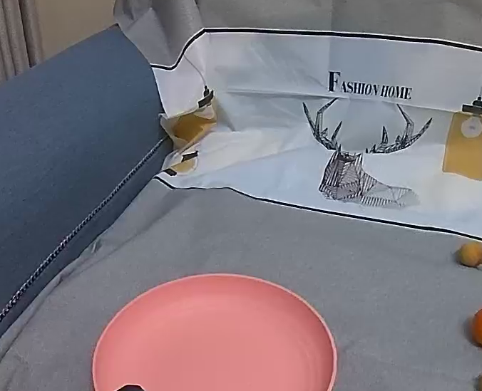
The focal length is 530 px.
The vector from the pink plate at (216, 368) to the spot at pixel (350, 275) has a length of 17.9 centimeters.
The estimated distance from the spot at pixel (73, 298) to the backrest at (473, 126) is 54.7 centimeters.
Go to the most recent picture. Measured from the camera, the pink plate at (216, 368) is 43.0 centimeters away.
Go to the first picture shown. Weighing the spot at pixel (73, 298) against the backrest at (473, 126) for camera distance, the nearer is the spot at pixel (73, 298).
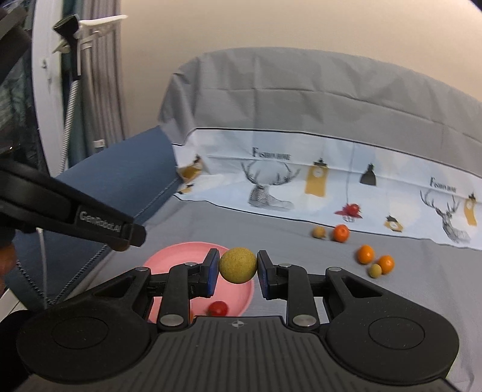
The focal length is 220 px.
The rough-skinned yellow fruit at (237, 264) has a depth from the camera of 13.2 centimeters.
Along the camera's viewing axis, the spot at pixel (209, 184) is 68.7 centimeters out.
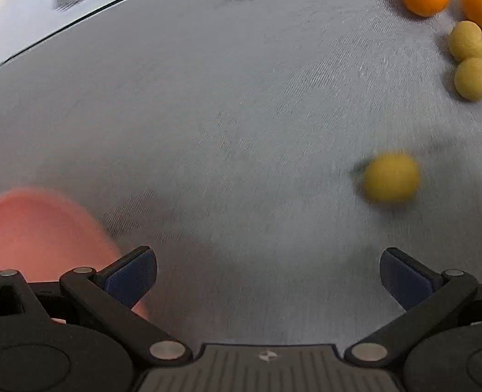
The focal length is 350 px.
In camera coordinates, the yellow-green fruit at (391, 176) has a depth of 15.3 centimeters.
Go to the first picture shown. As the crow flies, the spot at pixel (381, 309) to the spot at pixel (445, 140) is 31.8 centimeters.
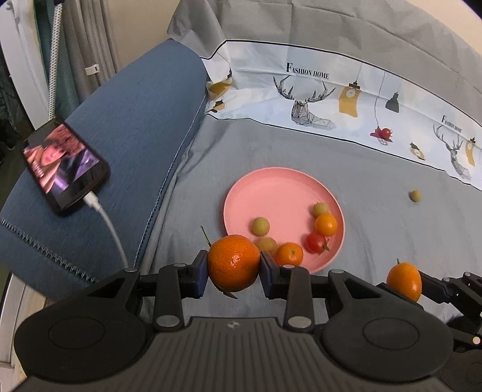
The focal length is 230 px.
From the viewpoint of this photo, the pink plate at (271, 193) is 39.0 centimeters away.
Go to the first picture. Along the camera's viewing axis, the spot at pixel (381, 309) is 48.7 centimeters out.
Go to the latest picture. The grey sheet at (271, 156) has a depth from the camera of 45.6 centimeters.
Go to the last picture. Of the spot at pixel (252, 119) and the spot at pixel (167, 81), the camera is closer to the spot at pixel (167, 81).
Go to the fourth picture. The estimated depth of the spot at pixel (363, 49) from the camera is 44.9 centimeters.
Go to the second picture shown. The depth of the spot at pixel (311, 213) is 57.1 centimeters.
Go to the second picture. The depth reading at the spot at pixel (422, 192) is 56.6 centimeters.
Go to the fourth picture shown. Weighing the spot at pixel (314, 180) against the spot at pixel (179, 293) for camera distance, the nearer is the spot at pixel (179, 293).
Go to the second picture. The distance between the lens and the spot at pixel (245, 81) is 61.5 centimeters.
